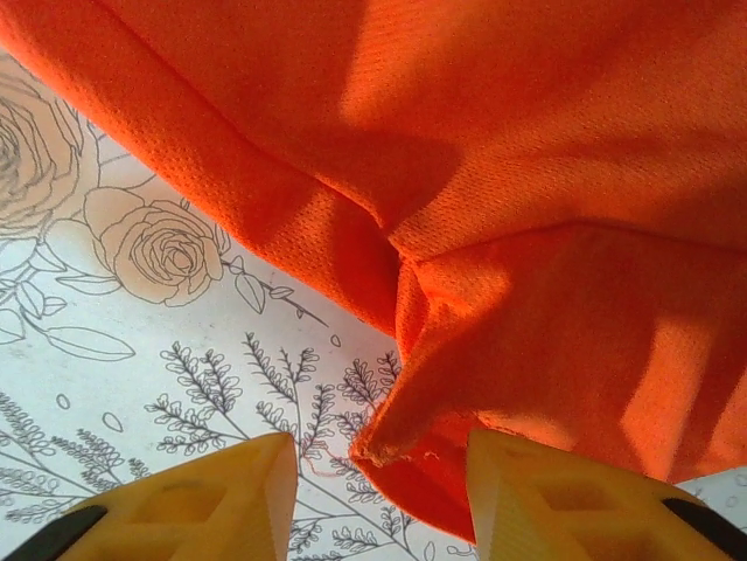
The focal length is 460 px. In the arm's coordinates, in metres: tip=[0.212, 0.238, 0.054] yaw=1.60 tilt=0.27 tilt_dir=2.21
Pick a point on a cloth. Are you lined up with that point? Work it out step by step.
Cloth: at (507, 180)
Going straight down, the gripper lands at: (373, 430)
Offset right in the image ≈ 0.037 m
Offset up in the image ≈ 0.052 m
Image right, in the arm's axes = (cos(yaw), sin(yaw)) = (cos(1.60), sin(1.60)) = (-0.029, 1.000)
Image up, in the arm's axes = (-sin(yaw), cos(yaw)) = (-1.000, -0.029)
Move = offset right × image right + offset up × image up = 0.037 × (-0.029, 1.000) + 0.052 × (-1.000, -0.029) = (-0.053, 0.035) m
Target = tip + move = (0.212, 0.238) + (-0.053, 0.035) = (0.159, 0.273) m
Length of the move = √((-0.053)² + 0.035²) = 0.064 m
Lined up (within 0.02 m)? 0.064 ≥ 0.02, so no
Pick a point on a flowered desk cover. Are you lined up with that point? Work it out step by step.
Flowered desk cover: at (152, 361)
Going straight down, the gripper lands at: (373, 430)
Offset right in the image ≈ -0.053 m
Offset up in the image ≈ 0.007 m
Image right, in the arm's axes = (cos(yaw), sin(yaw)) = (cos(1.60), sin(1.60)) = (-0.029, 1.000)
Image up, in the arm's axes = (-sin(yaw), cos(yaw)) = (-1.000, -0.029)
Move = offset right × image right + offset up × image up = -0.053 × (-0.029, 1.000) + 0.007 × (-1.000, -0.029) = (-0.005, -0.053) m
Target = tip + move = (0.212, 0.238) + (-0.005, -0.053) = (0.207, 0.185) m
Length of the move = √((-0.005)² + (-0.053)²) = 0.053 m
Lined up (within 0.02 m)? 0.053 ≥ 0.02, so no
